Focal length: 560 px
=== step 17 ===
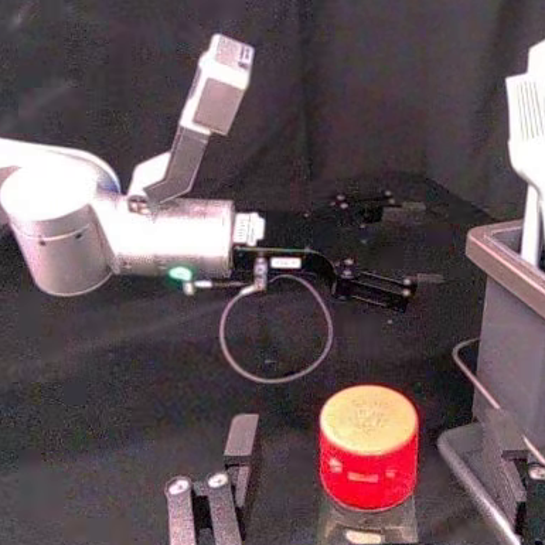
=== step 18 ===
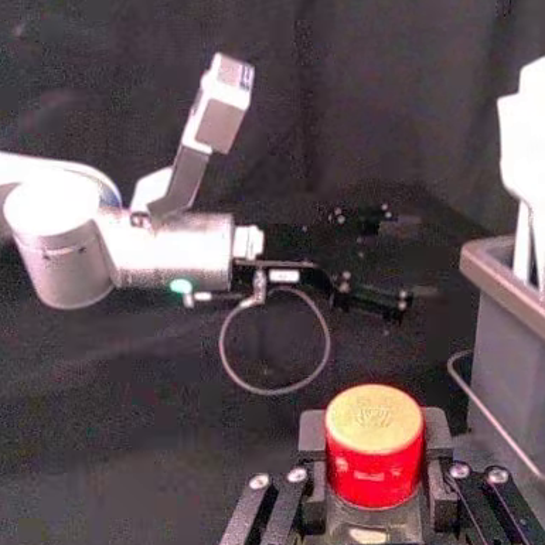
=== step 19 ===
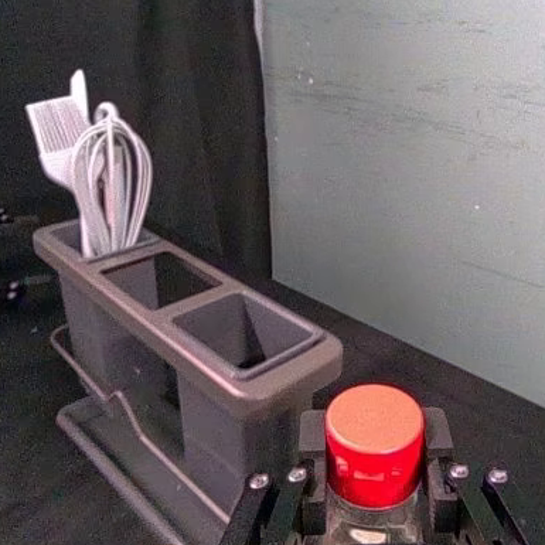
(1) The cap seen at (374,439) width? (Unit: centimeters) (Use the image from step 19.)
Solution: 2.5 cm.
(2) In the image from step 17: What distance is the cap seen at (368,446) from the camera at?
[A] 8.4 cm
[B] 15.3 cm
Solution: B
